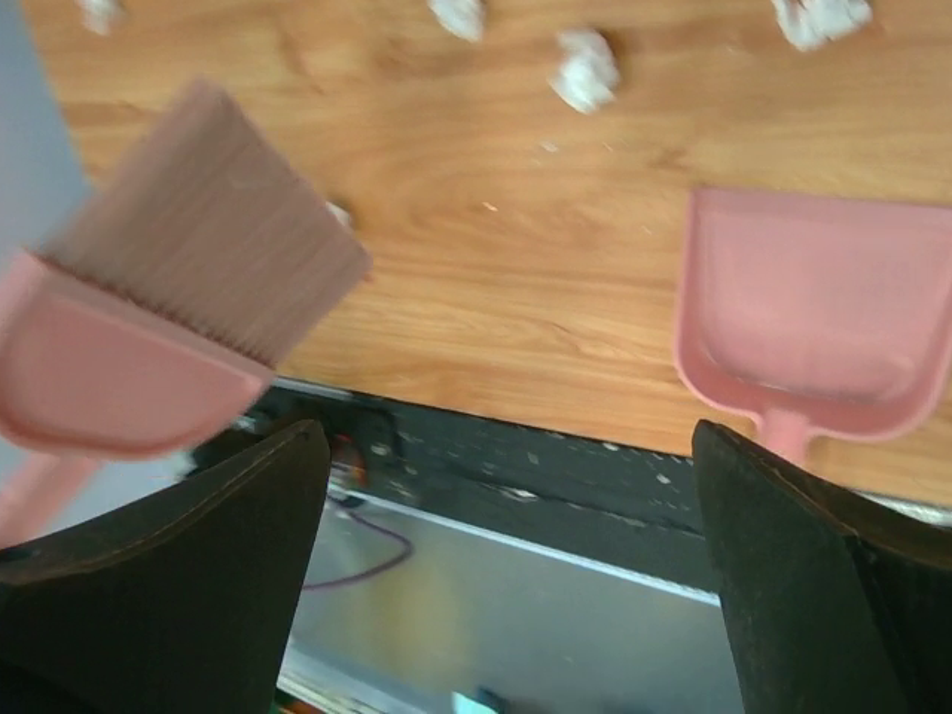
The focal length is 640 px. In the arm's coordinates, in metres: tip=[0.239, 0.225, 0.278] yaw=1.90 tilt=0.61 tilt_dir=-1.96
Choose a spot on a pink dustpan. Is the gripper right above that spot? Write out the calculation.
Pink dustpan: at (829, 281)
Going straight down, the gripper lands at: (727, 187)
Gap right in the picture ~ 0.062 m
Gap up in the picture ~ -0.045 m
Picture right, in the arm's axes = (cos(yaw), sin(yaw)) = (cos(1.90), sin(1.90)) = (-0.323, 0.946)
Picture up, in the arm's axes = (-sin(yaw), cos(yaw)) = (-0.946, -0.323)
Move = gap right * picture right + gap up * picture up = 0.062 * (-0.323, 0.946) + (-0.045) * (-0.946, -0.323) = (0.023, 0.073) m
Goal = tip + move = (0.239, 0.225) + (0.023, 0.073) = (0.262, 0.298) m
Distance to move = sqrt(0.023**2 + 0.073**2) = 0.077 m
Lined up (within 0.02 m)? 0.077 >= 0.02, so no
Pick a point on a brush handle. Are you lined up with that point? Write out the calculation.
Brush handle: at (40, 487)
Going straight down, the gripper lands at: (727, 187)
Gap right in the picture ~ -0.139 m
Gap up in the picture ~ -0.041 m
Picture right, in the arm's axes = (cos(yaw), sin(yaw)) = (cos(1.90), sin(1.90)) = (-0.323, 0.946)
Picture up, in the arm's axes = (-sin(yaw), cos(yaw)) = (-0.946, -0.323)
Move = gap right * picture right + gap up * picture up = -0.139 * (-0.323, 0.946) + (-0.041) * (-0.946, -0.323) = (0.084, -0.118) m
Goal = tip + move = (0.239, 0.225) + (0.084, -0.118) = (0.323, 0.107) m
Distance to move = sqrt(0.084**2 + (-0.118)**2) = 0.145 m
Lined up (within 0.02 m)? 0.145 >= 0.02, so no
